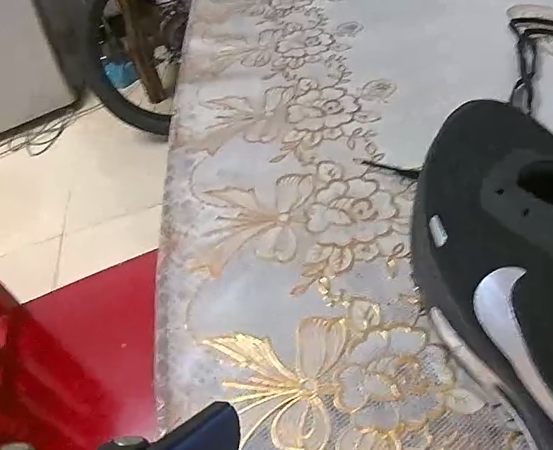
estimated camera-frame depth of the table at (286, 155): 37.4 centimeters.
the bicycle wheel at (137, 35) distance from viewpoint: 169.3 centimeters.
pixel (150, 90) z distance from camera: 179.1 centimeters.
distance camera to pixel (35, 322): 77.4 centimeters.
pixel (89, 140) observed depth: 179.9 centimeters.
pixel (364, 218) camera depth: 32.0 centimeters.
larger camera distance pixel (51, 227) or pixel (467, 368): Pixel (51, 227).
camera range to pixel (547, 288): 16.9 centimeters.
